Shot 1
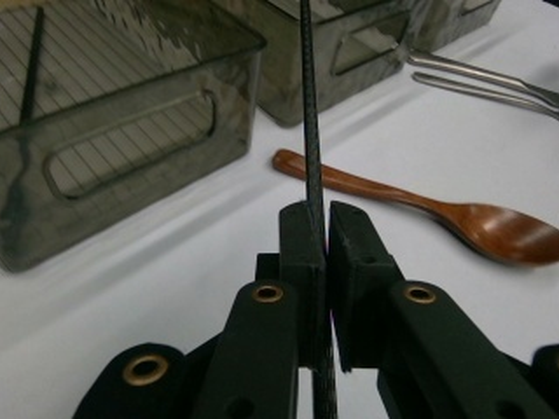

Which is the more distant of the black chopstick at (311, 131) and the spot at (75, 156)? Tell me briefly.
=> The more distant is the spot at (75, 156).
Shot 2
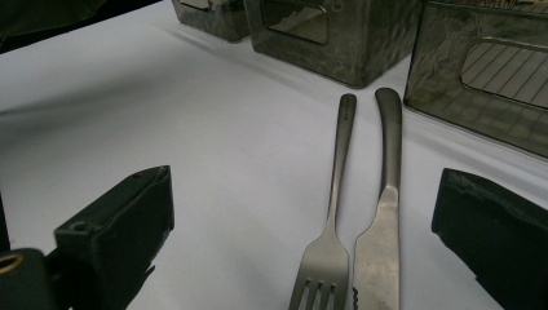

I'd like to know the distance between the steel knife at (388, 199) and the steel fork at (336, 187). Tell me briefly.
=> I get 2.9 cm.
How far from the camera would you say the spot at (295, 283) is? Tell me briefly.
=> Its depth is about 13.2 cm.
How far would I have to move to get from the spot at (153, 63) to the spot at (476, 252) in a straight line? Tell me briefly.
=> Just about 35.6 cm.
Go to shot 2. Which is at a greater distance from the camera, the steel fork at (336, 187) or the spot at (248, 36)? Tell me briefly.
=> My answer is the spot at (248, 36).
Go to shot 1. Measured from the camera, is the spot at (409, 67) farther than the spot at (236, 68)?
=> yes
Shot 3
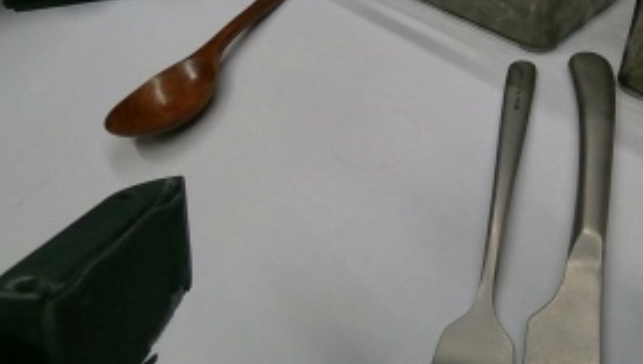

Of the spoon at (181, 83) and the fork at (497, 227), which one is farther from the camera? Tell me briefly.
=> The spoon.
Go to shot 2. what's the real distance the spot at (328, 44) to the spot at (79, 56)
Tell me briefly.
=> Best guess: 35.9 cm.
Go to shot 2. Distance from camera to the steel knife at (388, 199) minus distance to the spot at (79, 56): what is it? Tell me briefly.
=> Depth difference is -23.4 cm.
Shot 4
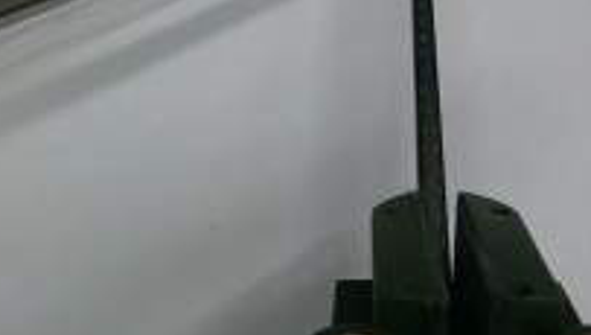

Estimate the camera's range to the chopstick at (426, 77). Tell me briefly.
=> I'd say 12.7 cm.
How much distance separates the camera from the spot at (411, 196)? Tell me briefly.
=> Maybe 10.0 cm.
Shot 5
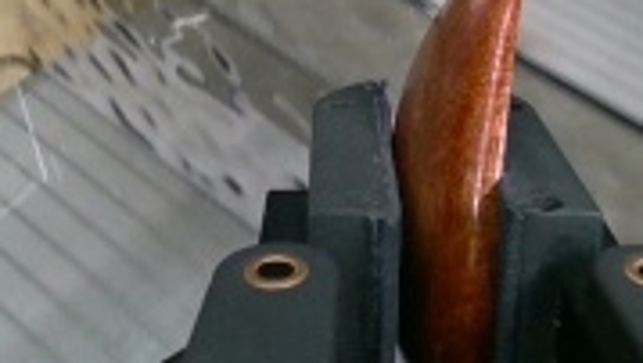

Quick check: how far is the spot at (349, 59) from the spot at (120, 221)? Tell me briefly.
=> Approximately 7.9 cm.
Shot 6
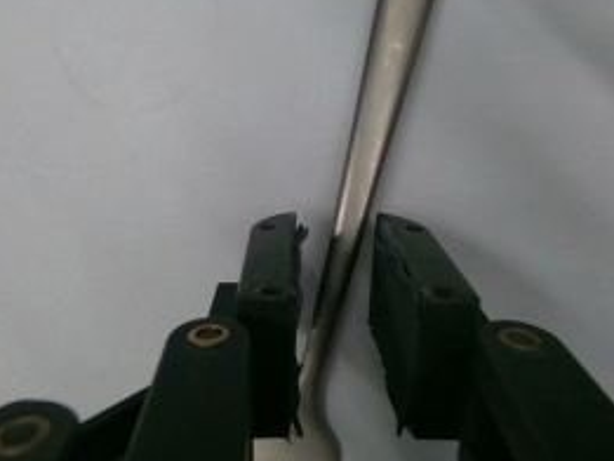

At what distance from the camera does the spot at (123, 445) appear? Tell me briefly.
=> I'd say 6.0 cm.
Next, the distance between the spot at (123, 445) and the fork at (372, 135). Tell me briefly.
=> My estimate is 7.6 cm.
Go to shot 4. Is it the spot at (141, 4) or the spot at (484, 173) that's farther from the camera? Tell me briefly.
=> Probably the spot at (141, 4).
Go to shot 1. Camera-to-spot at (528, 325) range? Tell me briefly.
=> Estimated at 20.5 cm.
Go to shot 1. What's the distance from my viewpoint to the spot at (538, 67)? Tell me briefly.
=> The spot at (538, 67) sits about 37.9 cm away.
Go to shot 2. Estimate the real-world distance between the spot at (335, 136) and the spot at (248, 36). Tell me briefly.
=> It's about 21.3 cm.
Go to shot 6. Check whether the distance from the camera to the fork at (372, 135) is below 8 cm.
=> no
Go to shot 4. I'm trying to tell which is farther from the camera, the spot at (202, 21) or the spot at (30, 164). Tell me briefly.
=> I'd go with the spot at (202, 21).
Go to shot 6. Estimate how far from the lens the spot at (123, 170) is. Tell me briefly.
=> Estimated at 11.3 cm.
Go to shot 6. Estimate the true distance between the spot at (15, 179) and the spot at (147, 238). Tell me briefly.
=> Straight line: 3.4 cm.
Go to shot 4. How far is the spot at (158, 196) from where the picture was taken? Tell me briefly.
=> About 14.8 cm from the camera.
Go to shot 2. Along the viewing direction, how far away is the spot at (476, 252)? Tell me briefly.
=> I'd say 7.3 cm.
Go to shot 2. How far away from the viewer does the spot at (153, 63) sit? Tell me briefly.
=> 33.6 cm.
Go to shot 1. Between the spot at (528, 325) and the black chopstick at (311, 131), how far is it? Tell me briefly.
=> About 17.3 cm, straight-line.
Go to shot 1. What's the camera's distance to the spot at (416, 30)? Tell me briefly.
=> The depth is 30.6 cm.
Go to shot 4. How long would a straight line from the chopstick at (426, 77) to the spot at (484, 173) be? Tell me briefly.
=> Around 3.7 cm.
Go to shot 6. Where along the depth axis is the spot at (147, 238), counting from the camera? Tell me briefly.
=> Roughly 11.3 cm.
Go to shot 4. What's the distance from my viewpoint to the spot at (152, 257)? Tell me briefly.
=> 14.0 cm from the camera.
